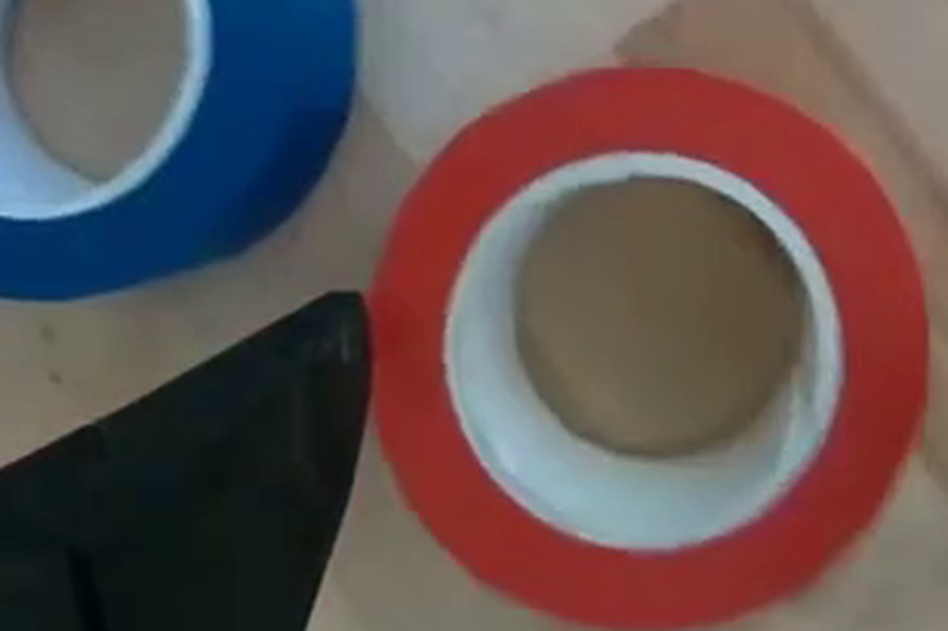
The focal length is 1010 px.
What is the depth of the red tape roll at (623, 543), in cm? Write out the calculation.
Actual size: about 6.2 cm
Edge pixels: (647, 69), (647, 629)
Size in the image = 629 - 69 = 560 px
Depth = focal length * actual size / size in the image = 1010 * 6.2 / 560 = 11.2 cm
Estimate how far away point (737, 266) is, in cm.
13.3
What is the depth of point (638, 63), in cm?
13.3
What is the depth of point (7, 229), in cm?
11.3
